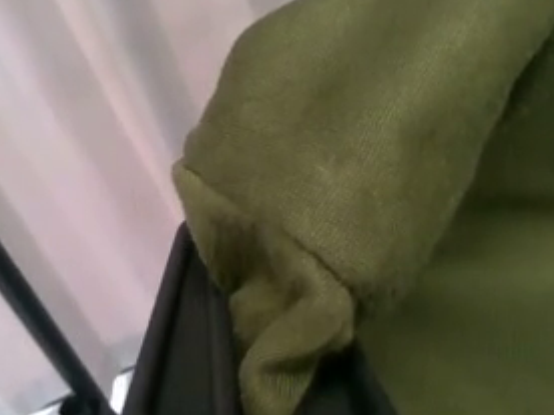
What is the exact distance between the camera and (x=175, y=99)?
1212mm

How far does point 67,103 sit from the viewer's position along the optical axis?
3.775 feet

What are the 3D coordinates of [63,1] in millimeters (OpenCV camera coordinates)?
(-355, -345, 1059)

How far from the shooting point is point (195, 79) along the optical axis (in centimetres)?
120.8

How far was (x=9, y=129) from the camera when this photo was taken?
1.140 metres

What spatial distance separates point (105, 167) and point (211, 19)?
0.343 metres

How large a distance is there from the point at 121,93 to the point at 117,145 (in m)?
0.105

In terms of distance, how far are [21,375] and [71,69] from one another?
2.459 ft

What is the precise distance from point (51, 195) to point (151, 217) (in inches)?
8.35

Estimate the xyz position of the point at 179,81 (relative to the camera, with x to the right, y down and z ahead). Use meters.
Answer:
(-0.181, -0.232, 1.198)

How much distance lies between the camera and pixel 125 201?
1295 mm

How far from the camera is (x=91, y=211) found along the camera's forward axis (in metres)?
1.283

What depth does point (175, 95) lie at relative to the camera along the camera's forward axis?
1210 mm

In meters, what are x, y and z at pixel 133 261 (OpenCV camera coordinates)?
(-0.312, 0.117, 1.380)

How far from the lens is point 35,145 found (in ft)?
3.845

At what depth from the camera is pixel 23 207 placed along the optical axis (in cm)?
123.2
